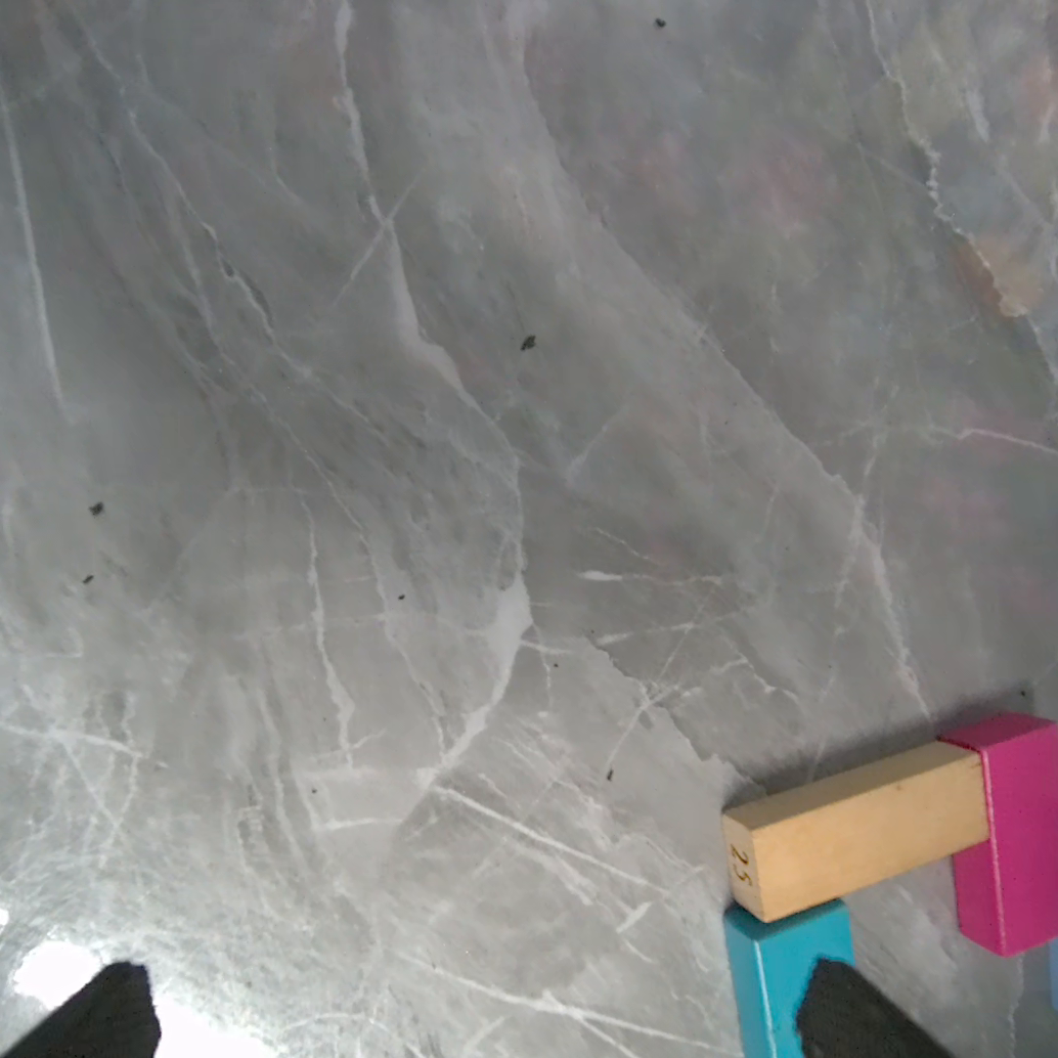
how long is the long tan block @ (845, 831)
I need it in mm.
Roughly 78 mm.
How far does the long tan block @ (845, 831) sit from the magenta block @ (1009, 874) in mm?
Roughly 59 mm.
